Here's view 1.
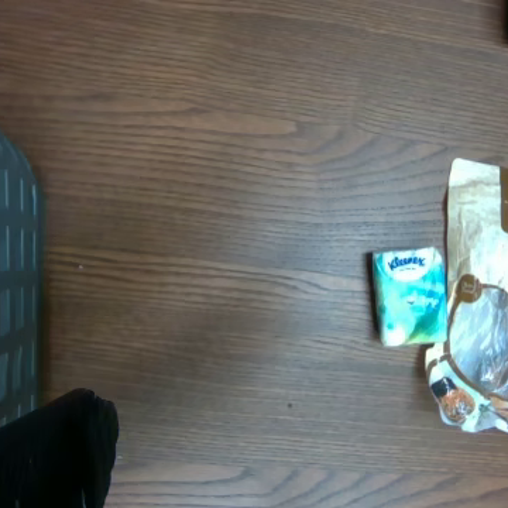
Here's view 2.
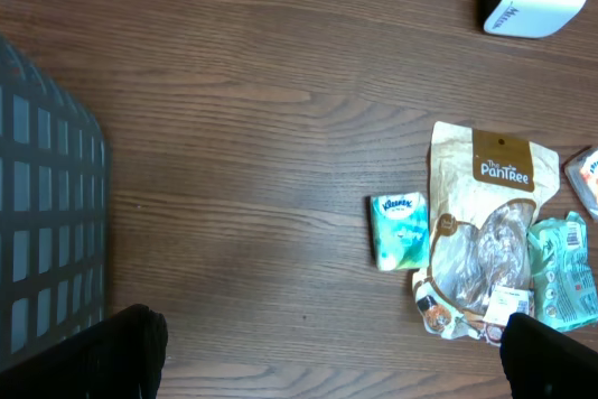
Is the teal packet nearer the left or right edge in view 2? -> Right
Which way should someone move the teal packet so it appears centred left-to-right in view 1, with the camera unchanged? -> Left
